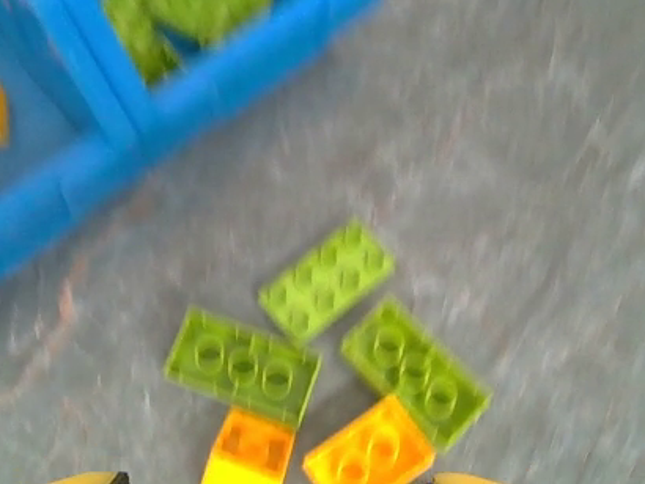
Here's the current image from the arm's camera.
**In the picture, would the small orange lego located at (247, 465) be moved right or left to get to the small square orange plastic brick located at (379, 451)?**
Right.

**Based on the image, is the long lime green lego located at (342, 271) more than 2cm across? Answer yes or no.**
Yes.

**Imagine sliding the small square orange plastic brick located at (379, 451) to where the long lime green lego located at (342, 271) is: how far left/right, up/down and forward/back does it go, by the camera's axes?**
1.2cm left, 7.8cm up, 3.5cm forward.

